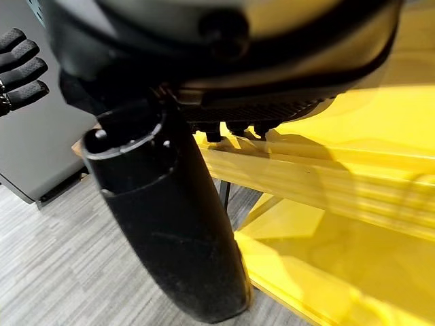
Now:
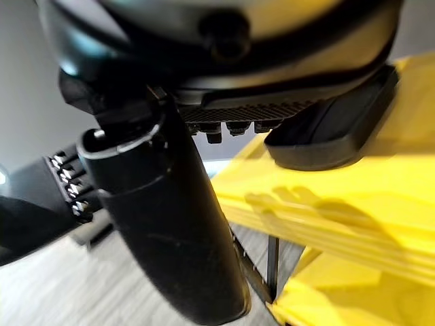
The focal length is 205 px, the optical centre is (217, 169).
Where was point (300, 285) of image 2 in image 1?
[244, 237]
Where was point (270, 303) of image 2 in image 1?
hidden
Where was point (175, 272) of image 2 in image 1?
on the gripper
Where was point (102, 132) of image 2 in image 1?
on the gripper
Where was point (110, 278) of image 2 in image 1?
[62, 235]
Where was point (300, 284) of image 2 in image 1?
[244, 237]
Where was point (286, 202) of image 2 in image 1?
hidden
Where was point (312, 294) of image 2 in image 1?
[252, 245]
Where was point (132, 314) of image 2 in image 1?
[83, 267]
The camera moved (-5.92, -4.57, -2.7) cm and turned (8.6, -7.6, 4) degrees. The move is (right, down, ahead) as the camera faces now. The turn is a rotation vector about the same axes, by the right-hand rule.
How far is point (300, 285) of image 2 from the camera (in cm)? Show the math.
Match in image 1: (244, 237)
Lens distortion: small
With the camera's turn undone = (244, 237) rotated by (-8.6, 7.6, -4) degrees = (281, 273)
Parallax in x = 281 − 300 = -19 px
Pixels from centre = 281 − 217 = 64 px
Depth = (focal length × move right − pixels from centre × move ahead) ÷ parallax = (205 × (-5.92) − 64 × (-2.7)) ÷ (-19) = (-1213.6 − (-172.8)) ÷ (-19) = -1040.8 ÷ (-19) = 54.8 cm
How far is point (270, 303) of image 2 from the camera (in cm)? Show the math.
Match in image 1: hidden, so can't triangulate
Depth by eye ≈ 54.7 cm
